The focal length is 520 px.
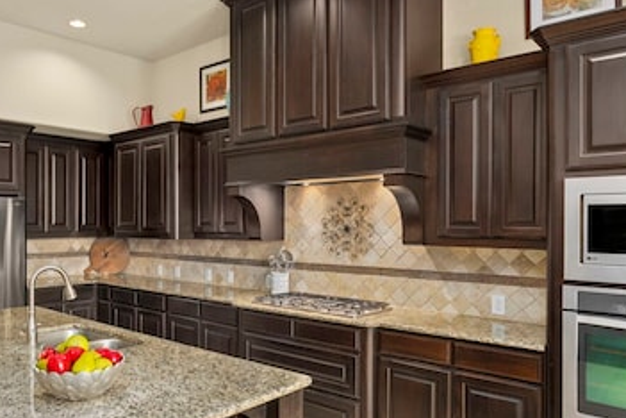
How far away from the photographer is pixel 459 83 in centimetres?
315

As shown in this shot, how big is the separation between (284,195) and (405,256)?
45.4 inches

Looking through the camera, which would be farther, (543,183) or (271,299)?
(271,299)

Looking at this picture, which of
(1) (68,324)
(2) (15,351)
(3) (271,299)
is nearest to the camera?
(2) (15,351)

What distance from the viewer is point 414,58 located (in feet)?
10.4

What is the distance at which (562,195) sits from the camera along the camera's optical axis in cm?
258

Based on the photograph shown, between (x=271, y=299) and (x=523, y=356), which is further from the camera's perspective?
(x=271, y=299)

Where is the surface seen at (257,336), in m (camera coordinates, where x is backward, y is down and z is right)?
(-3.61, 0.89, -0.40)

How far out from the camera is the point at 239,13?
373 cm

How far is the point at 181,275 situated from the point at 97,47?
240cm

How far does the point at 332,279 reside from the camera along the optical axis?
13.1 feet

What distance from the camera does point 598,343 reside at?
2486 mm

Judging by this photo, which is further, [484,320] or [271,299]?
[271,299]

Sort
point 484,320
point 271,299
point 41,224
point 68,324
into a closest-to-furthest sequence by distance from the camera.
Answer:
point 68,324, point 484,320, point 271,299, point 41,224

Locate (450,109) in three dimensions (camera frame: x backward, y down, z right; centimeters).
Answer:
(-318, -56, 75)

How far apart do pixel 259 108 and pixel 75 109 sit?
217cm

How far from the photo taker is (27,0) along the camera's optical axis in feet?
12.4

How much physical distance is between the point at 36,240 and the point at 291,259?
2.65 metres

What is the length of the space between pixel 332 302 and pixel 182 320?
4.24 ft

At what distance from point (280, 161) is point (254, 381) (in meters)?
1.95

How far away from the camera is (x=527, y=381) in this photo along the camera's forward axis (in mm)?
2715

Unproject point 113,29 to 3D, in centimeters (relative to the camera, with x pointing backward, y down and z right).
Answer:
(-446, -160, -179)

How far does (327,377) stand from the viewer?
3.25 meters
